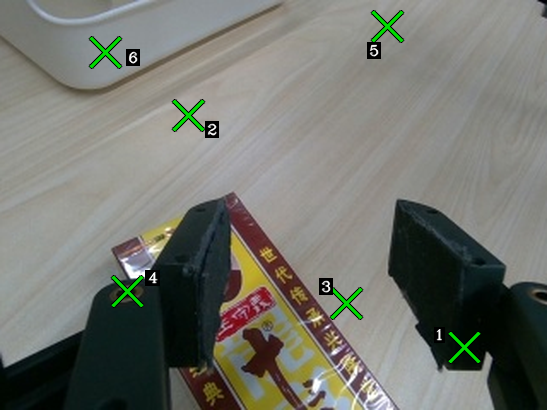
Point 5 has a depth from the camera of 34.0 cm.
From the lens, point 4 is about 6.9 cm away.
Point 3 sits 18.0 cm from the camera.
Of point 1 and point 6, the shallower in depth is point 1.
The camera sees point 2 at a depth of 22.8 cm.
